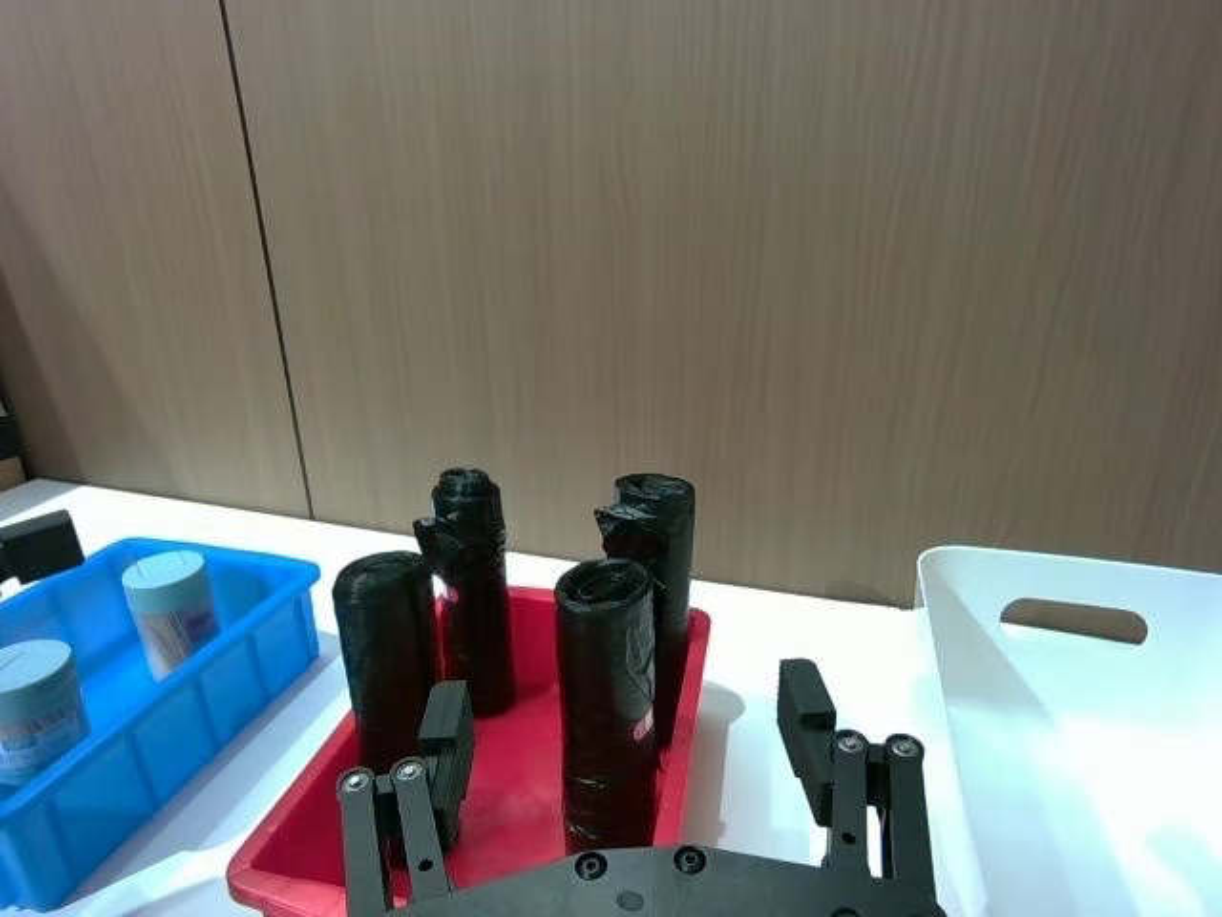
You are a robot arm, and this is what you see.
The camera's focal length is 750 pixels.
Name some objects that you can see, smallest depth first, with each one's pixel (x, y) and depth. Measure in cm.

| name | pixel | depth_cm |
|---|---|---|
| black plastic bag roll | [604, 612] | 30.8 |
| red plastic tray | [291, 864] | 32.5 |
| black plastic bag roll | [384, 606] | 32.7 |
| blue plastic basket | [147, 738] | 39.7 |
| black plastic bag roll | [652, 524] | 40.8 |
| white plastic bin | [1091, 770] | 43.4 |
| black plastic bag roll | [464, 541] | 43.5 |
| jar with blue lid | [168, 597] | 48.2 |

